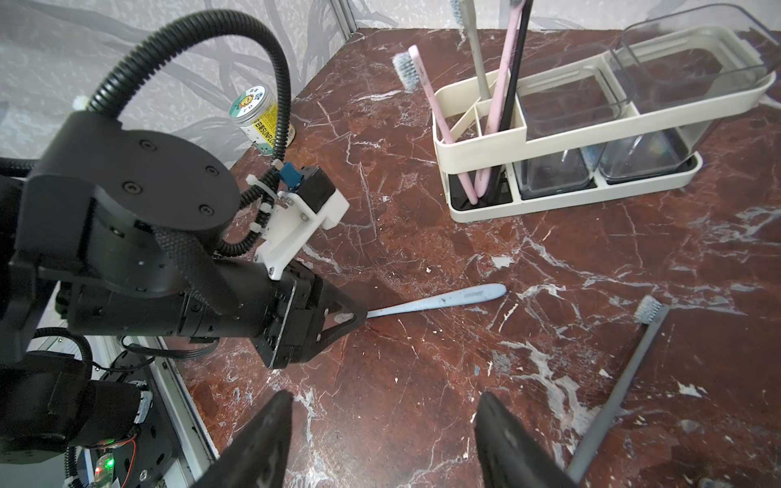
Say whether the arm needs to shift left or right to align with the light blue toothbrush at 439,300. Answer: right
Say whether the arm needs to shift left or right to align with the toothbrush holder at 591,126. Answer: right
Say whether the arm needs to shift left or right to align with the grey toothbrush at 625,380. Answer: right
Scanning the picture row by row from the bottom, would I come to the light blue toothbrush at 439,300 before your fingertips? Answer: no
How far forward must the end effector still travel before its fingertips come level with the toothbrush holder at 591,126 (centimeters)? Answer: roughly 17.2 centimeters
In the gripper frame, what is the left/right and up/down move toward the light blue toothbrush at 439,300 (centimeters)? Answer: 6.0 centimeters to the right, 9.2 centimeters down
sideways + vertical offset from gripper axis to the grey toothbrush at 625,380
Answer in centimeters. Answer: 18.6 centimeters to the right, 9.2 centimeters down
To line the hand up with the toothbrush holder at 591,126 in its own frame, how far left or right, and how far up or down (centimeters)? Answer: 16.4 centimeters to the right, 7.0 centimeters up
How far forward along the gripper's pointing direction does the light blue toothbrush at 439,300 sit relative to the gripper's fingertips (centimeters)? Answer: roughly 17.6 centimeters
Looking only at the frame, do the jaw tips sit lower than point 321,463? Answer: no
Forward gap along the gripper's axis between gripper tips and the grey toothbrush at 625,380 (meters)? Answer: roughly 0.085 meters
